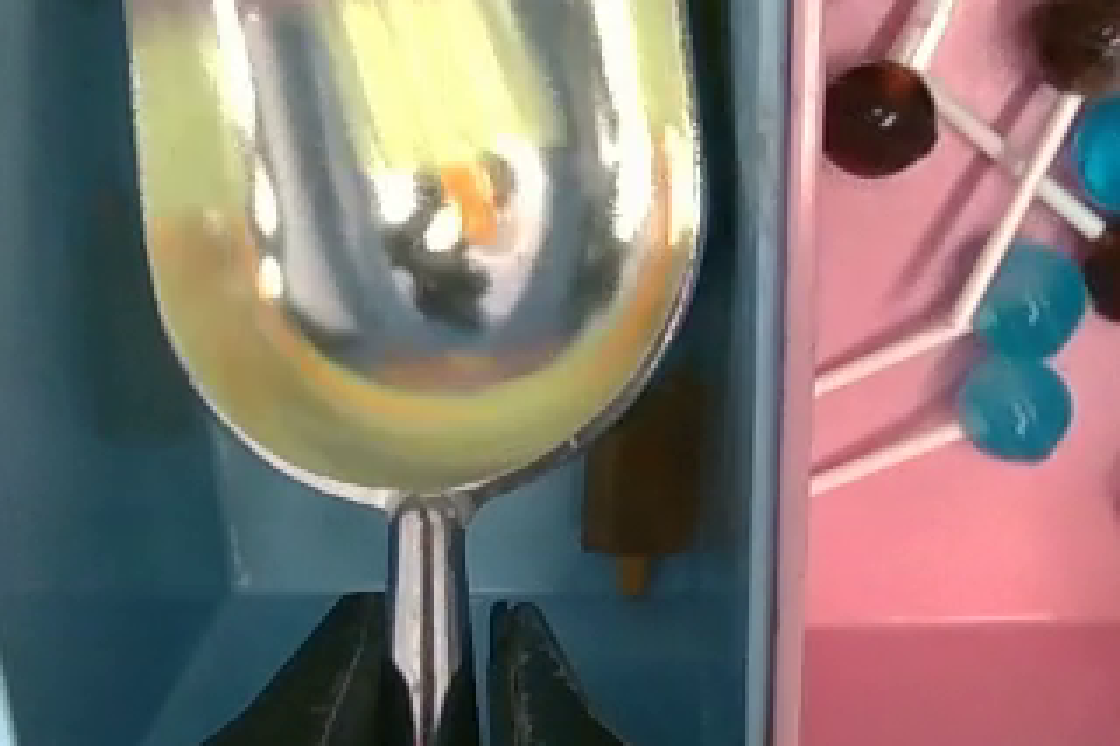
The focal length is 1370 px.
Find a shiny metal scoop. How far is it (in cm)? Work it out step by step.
Location: (414, 120)
Endpoints: (150, 237), (703, 173)
Apparent size = sqrt((703 - 150)**2 + (237 - 173)**2) = 557 px
Actual size ~ 5.5 cm
Depth = focal length * actual size / apparent size = 1370 * 5.5 / 557 = 13.5 cm
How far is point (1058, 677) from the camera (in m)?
0.18
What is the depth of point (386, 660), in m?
0.12
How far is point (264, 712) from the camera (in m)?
0.11
